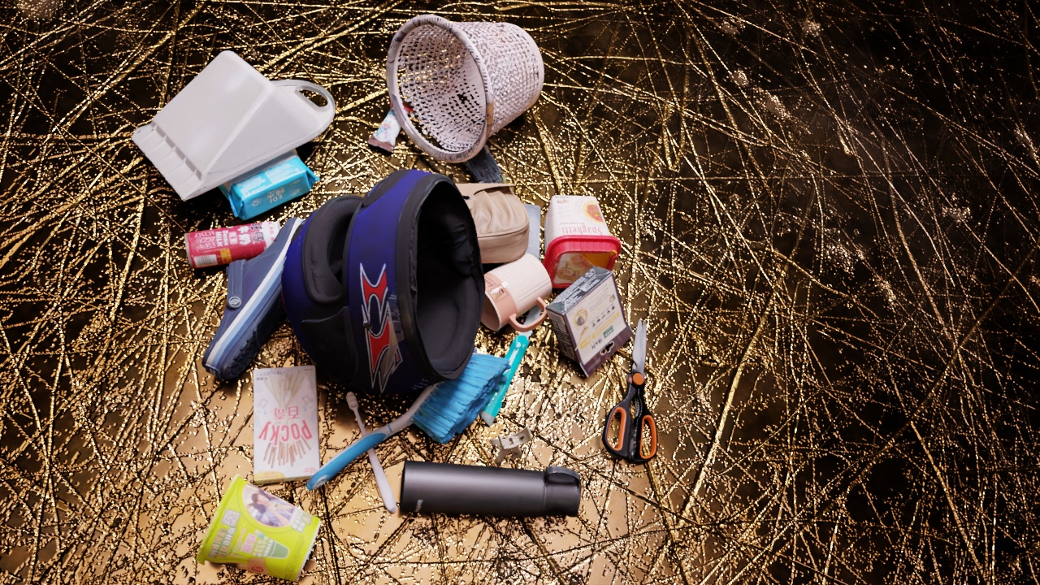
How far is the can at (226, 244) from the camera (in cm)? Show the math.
Edge pixels: (184, 242), (280, 227)
Physical span across the view: about 14.3 cm
Apparent span = sqrt((280 - 184)^2 + (242 - 227)^2) = 97 px
Focal length: about 750 px
Depth = focal length * physical span / apparent span = 750 * 14.3 / 97 = 110.6 cm
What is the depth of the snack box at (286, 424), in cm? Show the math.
Edge pixels: (282, 367), (287, 481)
Physical span across the view: about 15.6 cm
Apparent span = sqrt((287 - 282)^2 + (481 - 367)^2) = 114 px
Depth = focal length * physical span / apparent span = 750 * 15.6 / 114 = 102.6 cm
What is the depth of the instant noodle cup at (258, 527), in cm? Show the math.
Edge pixels: (213, 517), (307, 560)
Physical span across the view: about 12.9 cm
Apparent span = sqrt((307 - 213)^2 + (560 - 517)^2) = 103 px
Depth = focal length * physical span / apparent span = 750 * 12.9 / 103 = 93.9 cm
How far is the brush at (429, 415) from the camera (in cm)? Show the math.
Edge pixels: (312, 489), (494, 355)
Physical span across the view: about 31.3 cm
Apparent span = sqrt((494 - 312)^2 + (489 - 355)^2) = 226 px
Depth = focal length * physical span / apparent span = 750 * 31.3 / 226 = 103.9 cm
